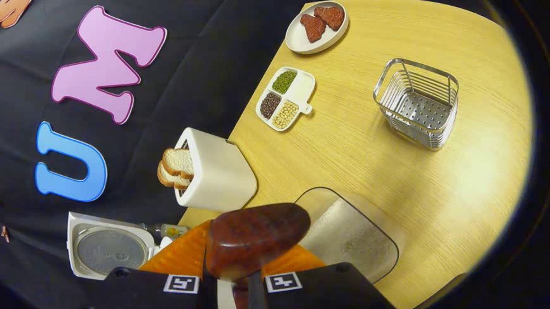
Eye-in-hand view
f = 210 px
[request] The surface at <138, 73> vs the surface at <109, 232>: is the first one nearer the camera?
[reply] No.
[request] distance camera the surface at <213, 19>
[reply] Roughly 20.3 inches.
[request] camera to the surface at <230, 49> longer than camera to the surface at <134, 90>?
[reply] Yes.
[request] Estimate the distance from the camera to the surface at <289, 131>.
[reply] Roughly 18.7 inches.
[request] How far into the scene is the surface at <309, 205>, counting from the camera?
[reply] Roughly 14.7 inches.
